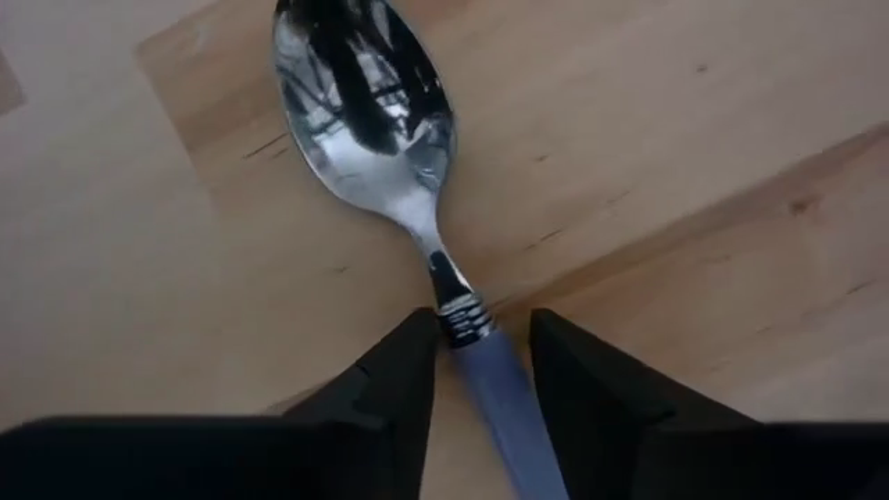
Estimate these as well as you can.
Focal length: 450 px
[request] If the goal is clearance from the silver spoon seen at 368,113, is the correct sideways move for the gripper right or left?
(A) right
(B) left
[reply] A
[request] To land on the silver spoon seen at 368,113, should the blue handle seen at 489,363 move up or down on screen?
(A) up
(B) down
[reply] A
